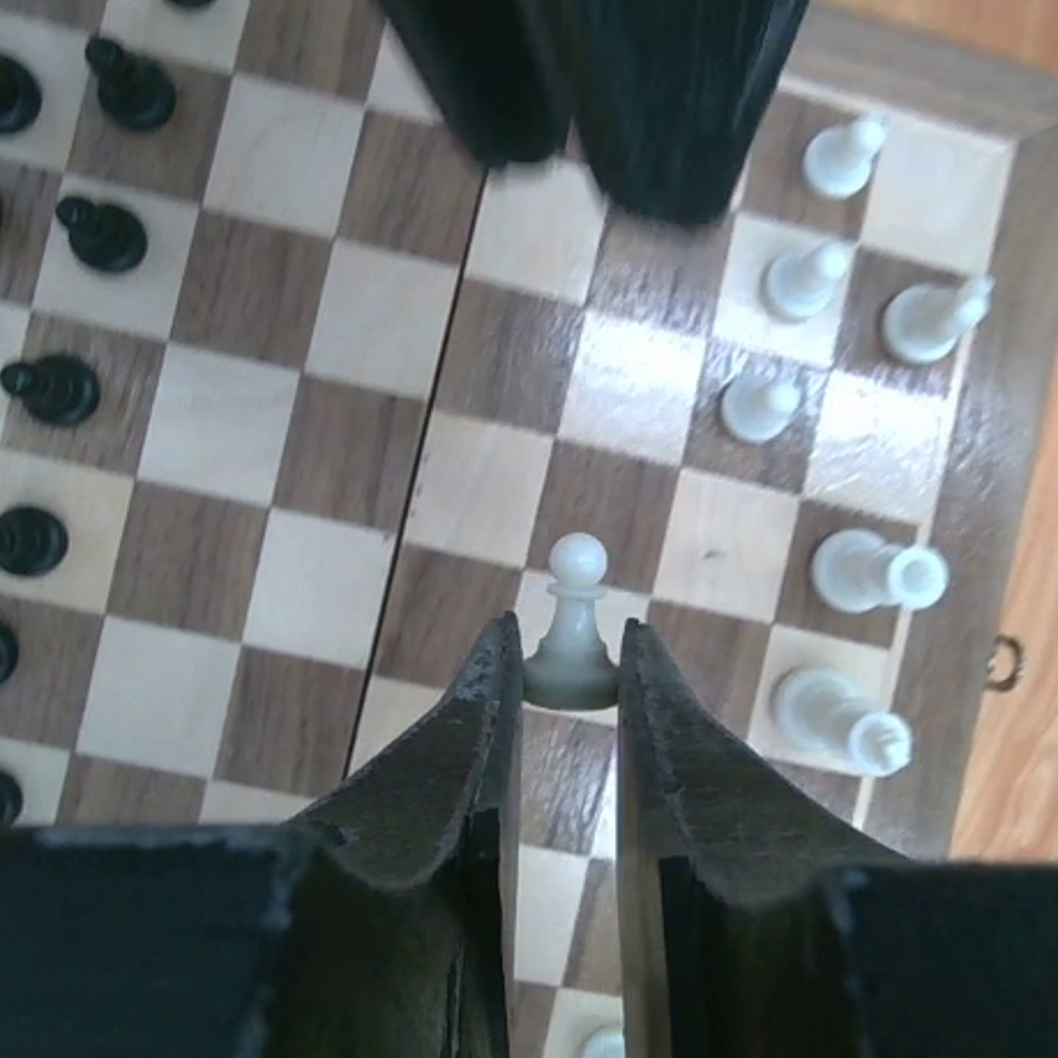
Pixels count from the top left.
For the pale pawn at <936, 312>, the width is 1.7 cm.
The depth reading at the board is 22.3 cm.
